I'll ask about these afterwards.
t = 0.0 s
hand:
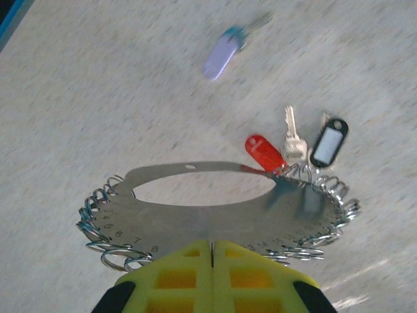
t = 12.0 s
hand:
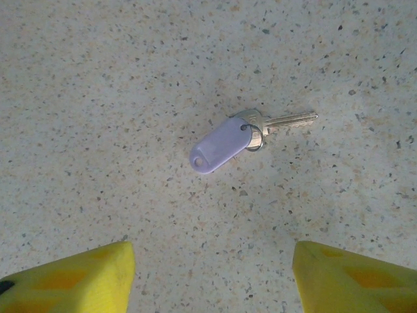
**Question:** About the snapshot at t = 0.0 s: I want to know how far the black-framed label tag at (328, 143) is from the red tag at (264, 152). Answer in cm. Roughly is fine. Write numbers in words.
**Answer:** Six centimetres.

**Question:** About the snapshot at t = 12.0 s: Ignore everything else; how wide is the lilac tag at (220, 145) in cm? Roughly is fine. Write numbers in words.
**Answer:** Two centimetres.

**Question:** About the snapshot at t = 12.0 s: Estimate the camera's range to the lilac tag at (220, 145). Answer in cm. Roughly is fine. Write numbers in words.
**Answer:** Seventeen centimetres.

